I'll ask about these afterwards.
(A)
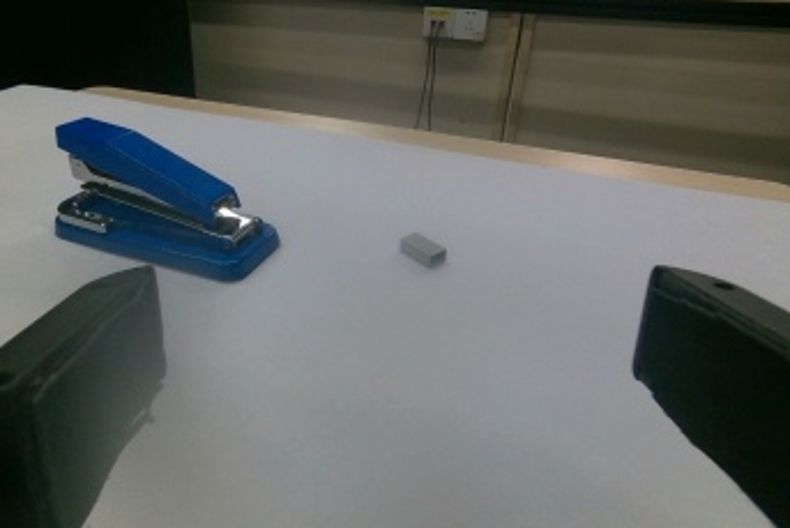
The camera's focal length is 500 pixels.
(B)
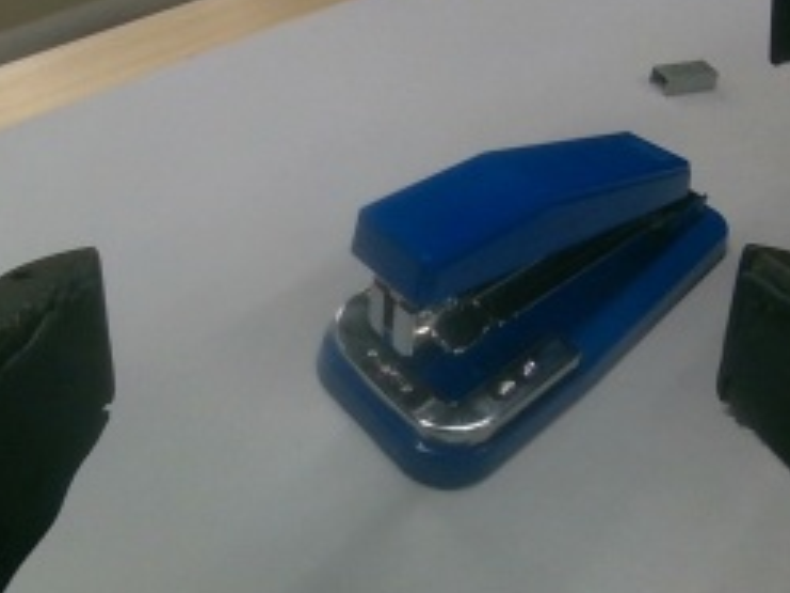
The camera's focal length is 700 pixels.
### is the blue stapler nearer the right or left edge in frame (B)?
Right

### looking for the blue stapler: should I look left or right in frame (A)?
Left

